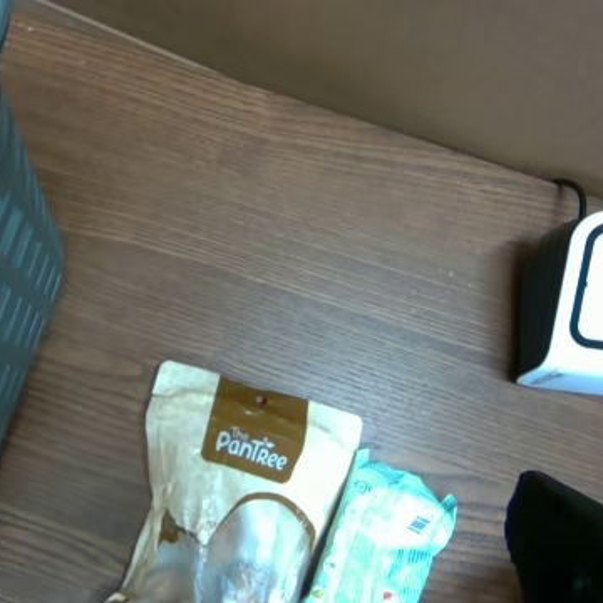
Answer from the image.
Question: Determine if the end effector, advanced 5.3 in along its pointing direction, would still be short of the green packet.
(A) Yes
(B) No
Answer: A

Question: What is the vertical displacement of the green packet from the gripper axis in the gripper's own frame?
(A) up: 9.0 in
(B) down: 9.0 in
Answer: B

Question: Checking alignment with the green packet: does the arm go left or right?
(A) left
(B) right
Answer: B

